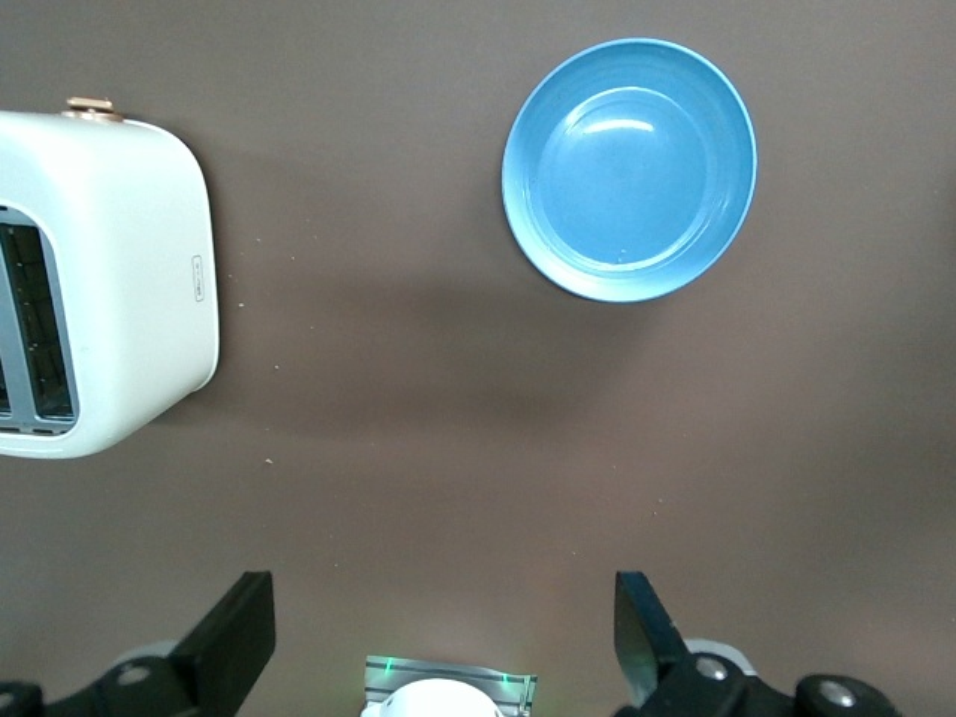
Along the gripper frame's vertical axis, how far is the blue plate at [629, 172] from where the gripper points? Up: 19.1 cm
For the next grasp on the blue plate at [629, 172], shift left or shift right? Right
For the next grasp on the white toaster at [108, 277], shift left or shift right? Left
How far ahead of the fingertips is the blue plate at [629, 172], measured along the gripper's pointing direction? 32.5 cm
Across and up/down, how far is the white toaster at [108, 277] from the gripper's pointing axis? Left: 22.9 cm; up: 10.0 cm
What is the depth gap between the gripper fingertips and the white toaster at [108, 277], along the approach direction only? 21.0 cm
